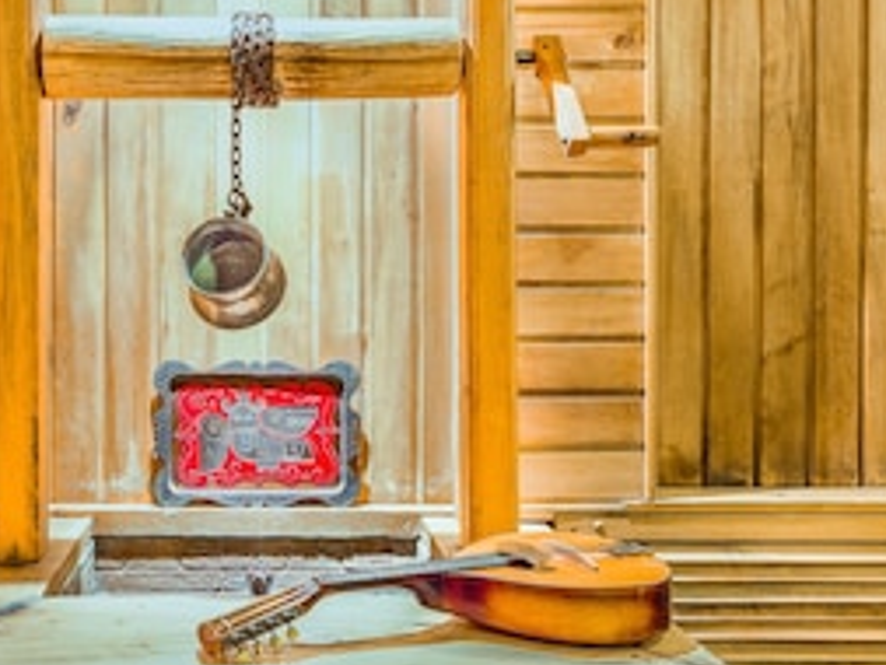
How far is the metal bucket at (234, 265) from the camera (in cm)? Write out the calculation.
Endpoints: (234, 214), (234, 330)
Physical size ≈ 32.0 cm
Size in the image = 330 − 214 = 116 px
Focal length ≈ 1410 px
Depth = focal length × physical size ÷ size in the image = 1410 × 32.0 ÷ 116 = 389.0 cm
